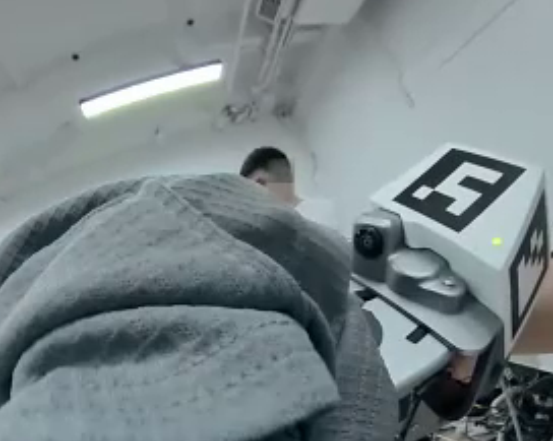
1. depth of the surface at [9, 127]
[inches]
99.4 in
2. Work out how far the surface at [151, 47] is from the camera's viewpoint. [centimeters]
278.7 cm
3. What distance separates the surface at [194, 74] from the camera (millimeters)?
2650 mm
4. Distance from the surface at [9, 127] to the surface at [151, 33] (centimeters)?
179.0 cm
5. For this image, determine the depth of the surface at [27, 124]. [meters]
2.664 m
